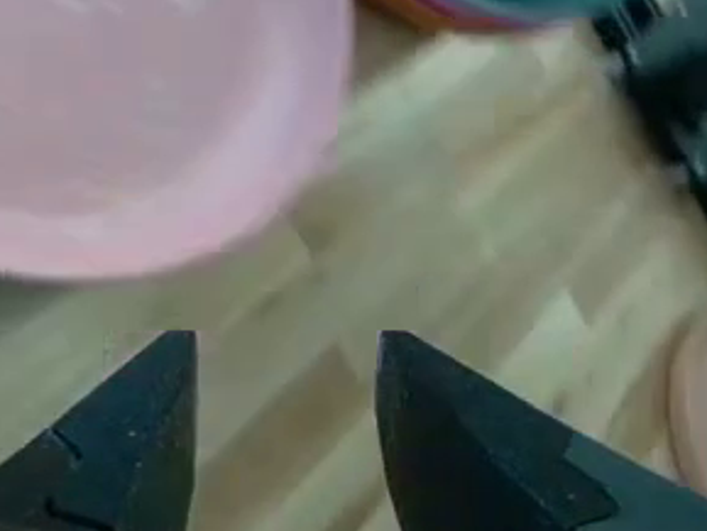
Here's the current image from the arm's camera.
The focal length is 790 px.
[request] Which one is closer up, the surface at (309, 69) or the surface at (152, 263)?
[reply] surface at (152, 263)
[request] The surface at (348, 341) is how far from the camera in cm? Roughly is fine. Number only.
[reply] 46
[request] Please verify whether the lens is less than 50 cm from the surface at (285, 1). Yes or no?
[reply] Yes
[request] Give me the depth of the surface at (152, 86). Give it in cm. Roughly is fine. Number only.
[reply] 24
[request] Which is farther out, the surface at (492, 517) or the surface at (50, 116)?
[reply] surface at (50, 116)
